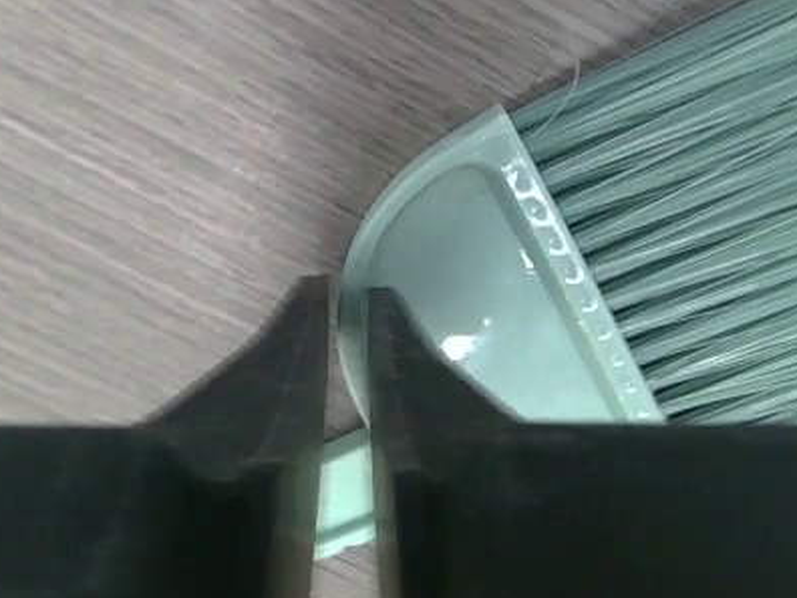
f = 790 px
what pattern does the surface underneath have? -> streaky wood grain
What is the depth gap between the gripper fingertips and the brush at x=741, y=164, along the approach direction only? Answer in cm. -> around 1.4 cm
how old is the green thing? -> Can't tell its age from a photo.
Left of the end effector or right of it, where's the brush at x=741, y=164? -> right
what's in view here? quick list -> A pale green brush with bristles on a wood-grain surface, plus the dark gripper fingers.
